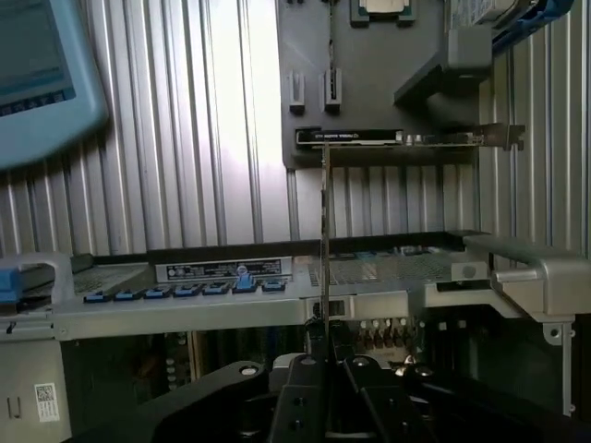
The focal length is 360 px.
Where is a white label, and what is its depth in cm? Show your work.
Pixel: (48, 410)
Opposite edges: (44, 384), (49, 420)
Size in pixels = √((49 - 44)² + (420 - 384)²) = 36 px
Physical size ≈ 2.5 cm
Depth = focal length × physical size / size in pixels = 360 × 2.5 / 36 = 25.0 cm
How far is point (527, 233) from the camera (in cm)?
39.2
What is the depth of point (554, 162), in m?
0.387
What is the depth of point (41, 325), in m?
0.228
